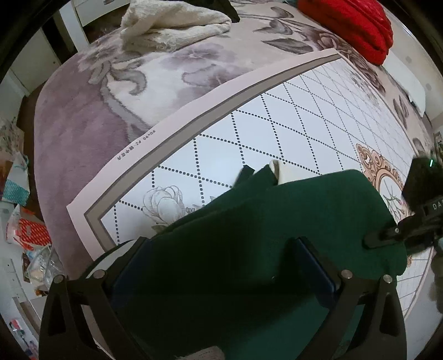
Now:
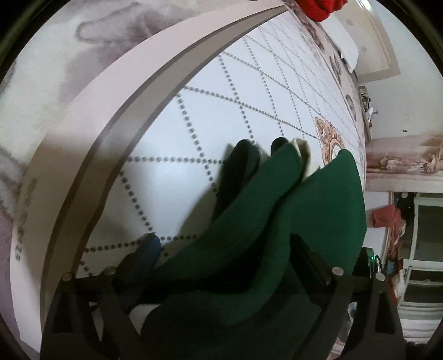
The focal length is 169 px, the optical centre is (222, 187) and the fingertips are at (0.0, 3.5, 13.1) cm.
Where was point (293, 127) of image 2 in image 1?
[324, 145]
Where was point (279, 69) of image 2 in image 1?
[315, 104]
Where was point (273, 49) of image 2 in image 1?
[312, 90]
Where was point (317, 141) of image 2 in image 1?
[357, 164]
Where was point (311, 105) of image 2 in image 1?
[352, 133]
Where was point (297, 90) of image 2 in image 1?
[334, 120]
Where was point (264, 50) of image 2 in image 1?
[302, 90]
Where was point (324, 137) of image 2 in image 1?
[367, 163]
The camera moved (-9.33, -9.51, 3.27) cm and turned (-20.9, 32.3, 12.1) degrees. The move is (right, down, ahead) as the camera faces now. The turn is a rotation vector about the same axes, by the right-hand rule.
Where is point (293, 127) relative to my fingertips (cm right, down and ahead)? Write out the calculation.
In image 1: (324, 145)
Lens distortion: too large to triangulate
Depth by eye ≈ 20.0 cm
Right of the camera ≈ 9.5 cm
Down from the camera ≈ -7.9 cm
Offset = (right, down, depth) - fingertips = (9.5, -7.9, 20.0) - (0.0, 3.5, 13.1) = (9.5, -11.4, 6.9) cm
Would closing now pinch that exact spot? no
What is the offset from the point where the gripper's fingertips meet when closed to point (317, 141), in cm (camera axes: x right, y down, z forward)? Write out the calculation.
In image 1: (357, 164)
Lens distortion: too large to triangulate
Depth by eye ≈ 24.7 cm
Right of the camera ≈ 16.2 cm
Down from the camera ≈ -7.8 cm
Offset = (right, down, depth) - fingertips = (16.2, -7.8, 24.7) - (0.0, 3.5, 13.1) = (16.2, -11.3, 11.6) cm
Would closing now pinch that exact spot? no
